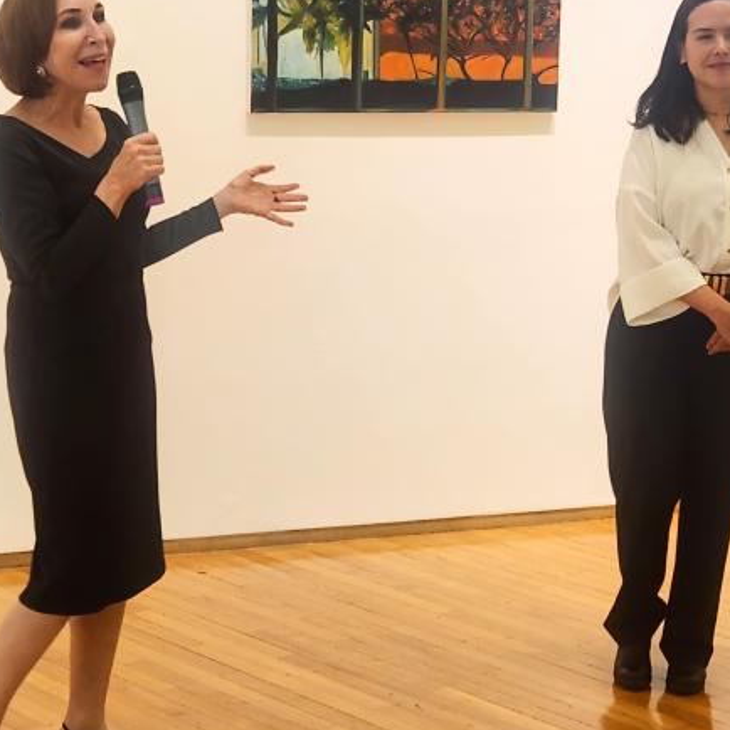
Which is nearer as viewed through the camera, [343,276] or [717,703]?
[717,703]

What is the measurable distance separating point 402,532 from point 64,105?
9.08 ft

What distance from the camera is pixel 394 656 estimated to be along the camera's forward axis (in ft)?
14.9

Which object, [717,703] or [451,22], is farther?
[451,22]

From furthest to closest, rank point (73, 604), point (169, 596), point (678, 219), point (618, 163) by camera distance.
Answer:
point (618, 163)
point (169, 596)
point (678, 219)
point (73, 604)

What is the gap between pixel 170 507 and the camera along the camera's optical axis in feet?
18.3

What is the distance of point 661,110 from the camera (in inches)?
166

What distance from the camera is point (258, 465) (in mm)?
5676

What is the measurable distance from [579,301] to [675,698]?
201 cm

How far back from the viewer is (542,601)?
5099 millimetres

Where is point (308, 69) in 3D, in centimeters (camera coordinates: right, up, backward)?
(-18, 93, -551)

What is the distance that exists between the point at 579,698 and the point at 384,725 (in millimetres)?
524

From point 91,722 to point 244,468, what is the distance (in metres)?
2.09

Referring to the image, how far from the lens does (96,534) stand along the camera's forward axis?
3413 mm

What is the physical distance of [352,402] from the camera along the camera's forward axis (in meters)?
5.76

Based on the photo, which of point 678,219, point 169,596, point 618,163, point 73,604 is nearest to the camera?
point 73,604

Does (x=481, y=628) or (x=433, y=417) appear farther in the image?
(x=433, y=417)

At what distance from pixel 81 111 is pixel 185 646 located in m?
1.70

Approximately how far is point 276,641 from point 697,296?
58.2 inches

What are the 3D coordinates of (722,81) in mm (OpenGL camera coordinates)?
(850, 674, -4142)

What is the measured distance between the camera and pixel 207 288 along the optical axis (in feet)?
18.2

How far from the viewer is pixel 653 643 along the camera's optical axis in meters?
4.73

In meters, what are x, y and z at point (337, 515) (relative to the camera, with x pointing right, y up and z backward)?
(-0.09, -0.50, -5.78)
